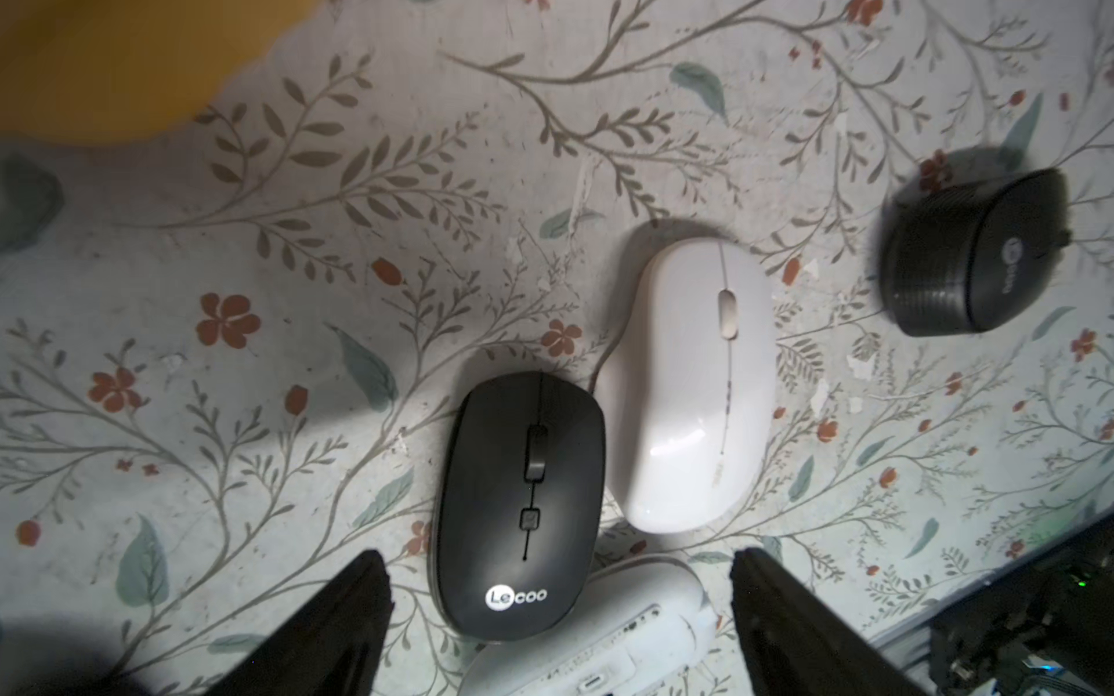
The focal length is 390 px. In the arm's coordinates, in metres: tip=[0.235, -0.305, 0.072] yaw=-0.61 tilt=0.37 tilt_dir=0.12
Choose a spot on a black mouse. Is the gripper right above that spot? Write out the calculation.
Black mouse: at (516, 513)
Where the gripper would land: (528, 490)
Offset right in the image ≈ -0.004 m
Offset up in the image ≈ -0.006 m
Image right, in the arm's axes = (cos(yaw), sin(yaw)) = (cos(-0.61), sin(-0.61)) = (0.820, -0.573)
Image up, in the arm's axes = (-sin(yaw), cos(yaw)) = (0.573, 0.820)
Move = offset right · image right + offset up · image up = -0.004 · (0.820, -0.573) + (-0.006) · (0.573, 0.820) = (-0.007, -0.003) m
Goal = tip + move = (0.235, -0.305) + (-0.007, -0.003) = (0.228, -0.308) m
Distance to move = √((-0.007)² + (-0.003)²) = 0.008 m
Lined up (within 0.02 m)? 0.008 < 0.02, so yes
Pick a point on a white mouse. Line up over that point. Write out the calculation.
White mouse: at (686, 380)
Where the gripper would land: (528, 490)
Offset right in the image ≈ 0.053 m
Offset up in the image ≈ 0.031 m
Image right, in the arm's axes = (cos(yaw), sin(yaw)) = (cos(-0.61), sin(-0.61)) = (0.820, -0.573)
Image up, in the arm's axes = (-sin(yaw), cos(yaw)) = (0.573, 0.820)
Move = offset right · image right + offset up · image up = 0.053 · (0.820, -0.573) + 0.031 · (0.573, 0.820) = (0.061, -0.005) m
Goal = tip + move = (0.235, -0.305) + (0.061, -0.005) = (0.296, -0.310) m
Distance to move = √(0.061² + (-0.005)²) = 0.061 m
Lined up already (within 0.02 m)? 0.061 ≥ 0.02, so no
